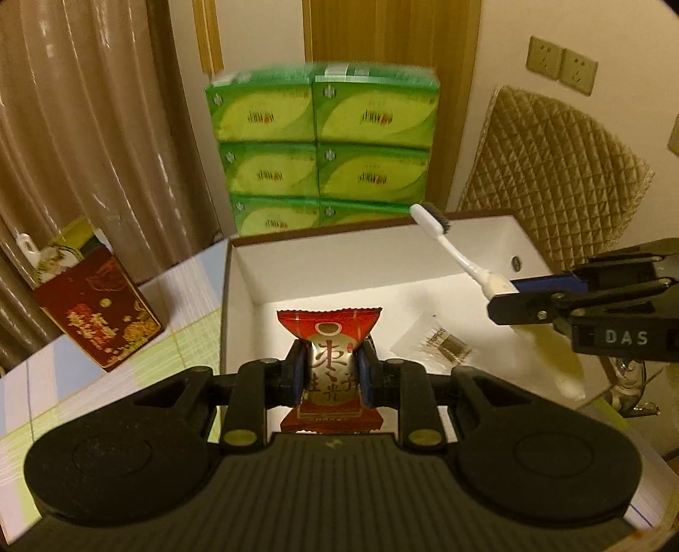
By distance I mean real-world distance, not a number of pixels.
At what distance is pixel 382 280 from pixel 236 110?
0.910 ft

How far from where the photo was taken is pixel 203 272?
43.5cm

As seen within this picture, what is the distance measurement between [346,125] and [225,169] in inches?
6.79

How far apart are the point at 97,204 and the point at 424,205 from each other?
4.113ft

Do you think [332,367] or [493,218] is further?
[493,218]

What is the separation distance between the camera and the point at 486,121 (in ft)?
2.080

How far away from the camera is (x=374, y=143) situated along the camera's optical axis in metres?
0.335

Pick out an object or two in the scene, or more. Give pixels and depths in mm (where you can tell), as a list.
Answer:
- checked tablecloth (127, 382): 315 mm
- red gift bag (98, 318): 270 mm
- toothbrush (454, 254)
- open white-lined cardboard box (238, 271)
- red candy packet (330, 335): 139 mm
- quilted chair (560, 178): 553 mm

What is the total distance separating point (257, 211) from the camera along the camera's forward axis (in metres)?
0.429

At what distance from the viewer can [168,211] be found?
119.5 centimetres

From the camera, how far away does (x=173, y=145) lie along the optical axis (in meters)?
1.035

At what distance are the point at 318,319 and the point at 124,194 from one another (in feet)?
4.047

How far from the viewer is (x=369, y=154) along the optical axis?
346 millimetres

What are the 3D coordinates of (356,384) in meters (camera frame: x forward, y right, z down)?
(0.133, 0.009, 0.049)

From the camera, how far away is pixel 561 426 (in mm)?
54

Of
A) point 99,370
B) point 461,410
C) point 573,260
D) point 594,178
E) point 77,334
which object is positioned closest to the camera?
point 461,410

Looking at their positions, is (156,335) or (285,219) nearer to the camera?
(156,335)

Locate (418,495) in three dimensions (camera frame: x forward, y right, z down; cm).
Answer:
(4.4, 1.4, 3.9)
